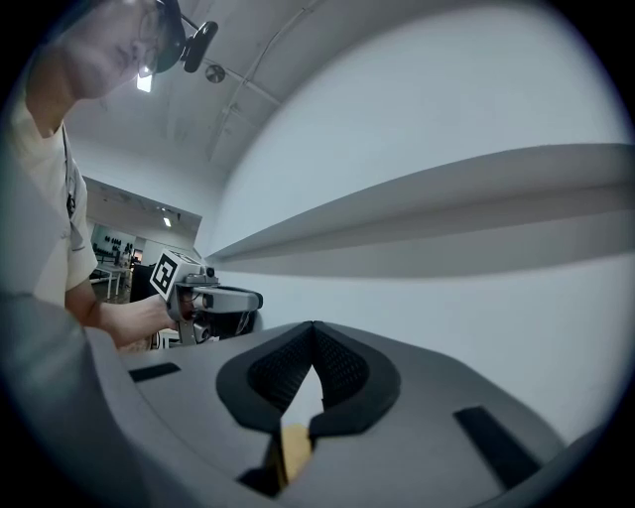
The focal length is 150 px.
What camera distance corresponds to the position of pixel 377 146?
27.1 centimetres

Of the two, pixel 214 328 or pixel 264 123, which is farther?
pixel 264 123

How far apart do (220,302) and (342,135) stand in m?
0.486

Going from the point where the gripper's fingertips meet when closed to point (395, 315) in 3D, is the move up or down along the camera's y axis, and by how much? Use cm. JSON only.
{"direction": "down", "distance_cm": 10.7}

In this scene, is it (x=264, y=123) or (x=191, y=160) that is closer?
(x=264, y=123)

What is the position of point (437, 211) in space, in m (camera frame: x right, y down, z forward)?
(0.301, -0.098, 0.312)

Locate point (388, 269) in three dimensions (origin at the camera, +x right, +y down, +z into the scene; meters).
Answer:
(0.189, 0.050, 0.375)

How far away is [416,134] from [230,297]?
42.7 cm

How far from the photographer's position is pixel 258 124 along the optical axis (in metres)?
1.713

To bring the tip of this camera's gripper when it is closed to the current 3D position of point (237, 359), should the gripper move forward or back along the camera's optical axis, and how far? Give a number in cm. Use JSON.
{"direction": "back", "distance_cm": 5.2}

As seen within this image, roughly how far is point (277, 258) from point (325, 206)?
50.0 cm

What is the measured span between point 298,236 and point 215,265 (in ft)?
6.749

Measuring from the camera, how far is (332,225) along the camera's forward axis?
48.8cm

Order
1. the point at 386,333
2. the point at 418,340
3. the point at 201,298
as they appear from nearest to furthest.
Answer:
1. the point at 201,298
2. the point at 418,340
3. the point at 386,333

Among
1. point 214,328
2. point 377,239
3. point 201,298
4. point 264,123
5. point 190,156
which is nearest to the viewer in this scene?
point 201,298

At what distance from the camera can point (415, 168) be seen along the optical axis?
20.8 cm

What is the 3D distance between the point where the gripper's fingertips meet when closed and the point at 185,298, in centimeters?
21.1

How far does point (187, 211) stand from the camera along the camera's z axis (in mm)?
2111

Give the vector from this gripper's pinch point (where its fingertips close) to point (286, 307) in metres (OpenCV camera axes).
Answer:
(-0.130, 0.196, 0.526)

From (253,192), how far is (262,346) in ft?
2.988

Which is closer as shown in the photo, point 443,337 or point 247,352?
point 247,352

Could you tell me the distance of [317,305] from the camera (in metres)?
0.512

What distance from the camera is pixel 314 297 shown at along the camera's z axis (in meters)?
0.536

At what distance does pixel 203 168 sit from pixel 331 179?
130.85 inches

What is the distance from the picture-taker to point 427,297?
0.292 m

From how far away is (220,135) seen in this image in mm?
1832

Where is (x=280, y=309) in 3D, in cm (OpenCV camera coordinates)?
(-17.1, 27.1, 65.8)
